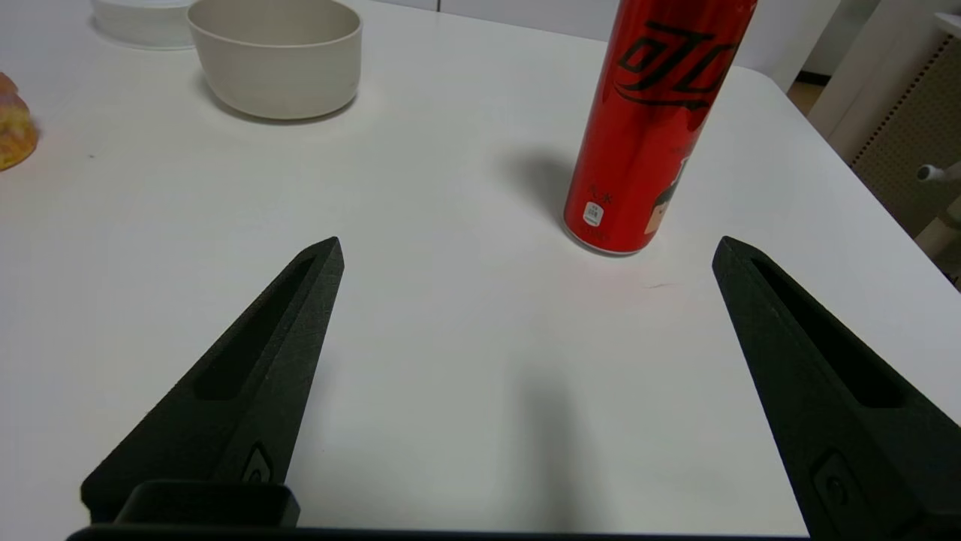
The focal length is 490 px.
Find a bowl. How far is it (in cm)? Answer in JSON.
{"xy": [281, 51], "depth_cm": 29.6}
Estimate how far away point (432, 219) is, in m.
0.29
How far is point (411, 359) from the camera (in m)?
0.21
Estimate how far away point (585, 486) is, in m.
0.18
